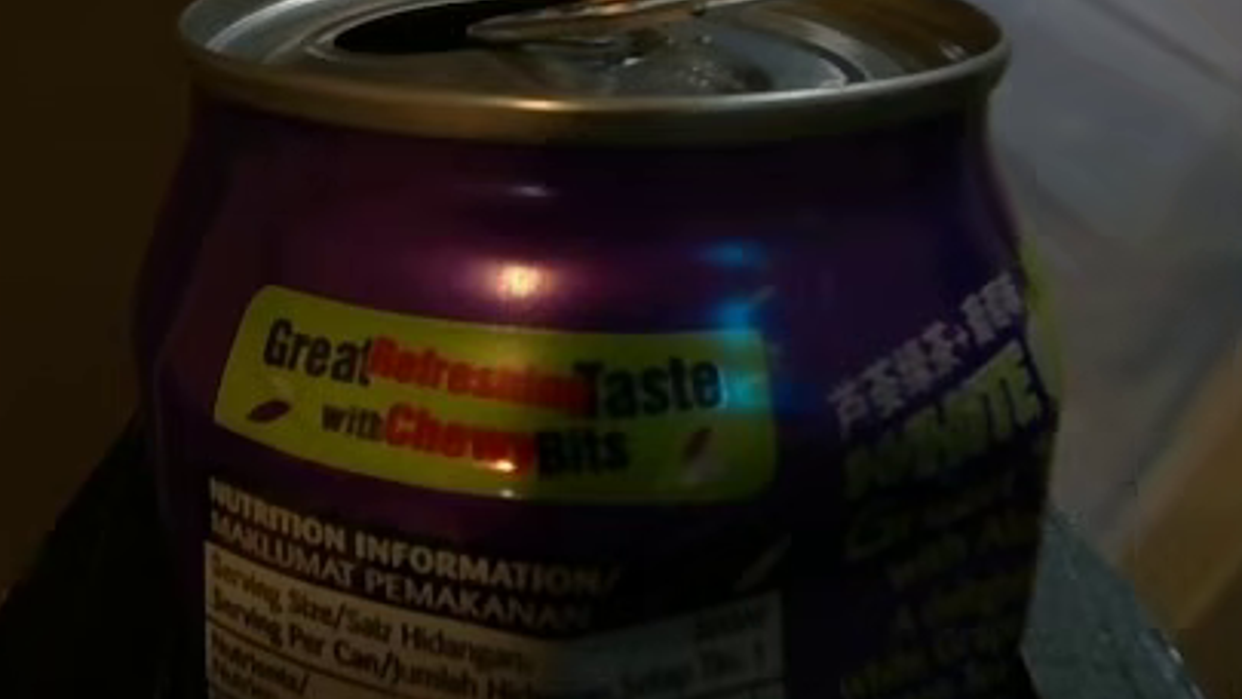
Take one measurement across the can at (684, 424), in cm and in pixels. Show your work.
Real size ≈ 4.7 cm
Opposite edges: (155, 430), (1054, 420)
Size in pixels = √((1054 - 155)² + (430 - 420)²) = 899 px
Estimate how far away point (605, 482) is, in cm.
5.5
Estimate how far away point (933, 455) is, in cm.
5.9
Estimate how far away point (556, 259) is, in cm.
5.7
